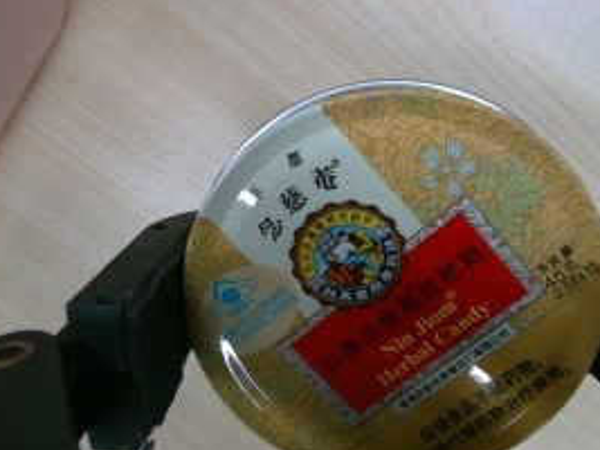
What's the spatial distance between the surface at x=347, y=241 and the surface at x=232, y=313? Answer in metres. Answer in JSON. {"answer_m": 0.020}
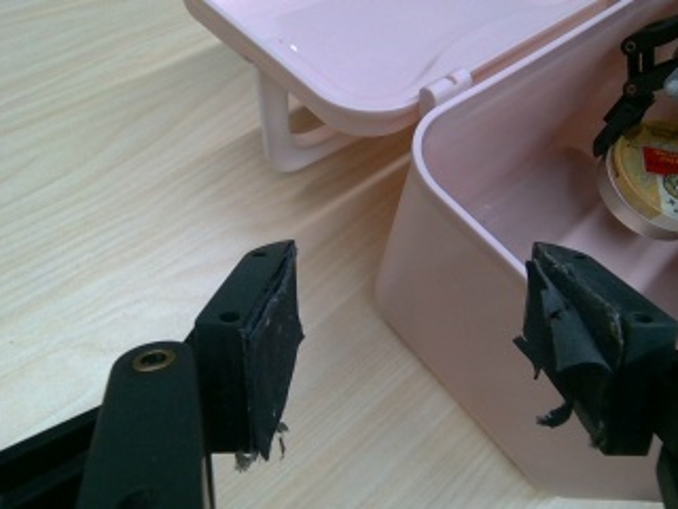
What's the spatial distance between the surface at x=308, y=391 and the surface at x=9, y=257? Answer in metres. Answer in JSON. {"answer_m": 0.175}
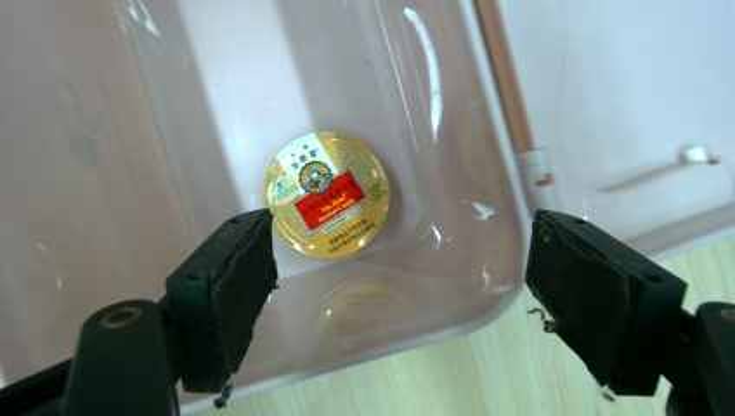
What's the spatial distance between the surface at x=143, y=248 and the surface at x=200, y=51? Answer in metres. Answer in JSON. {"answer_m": 0.124}
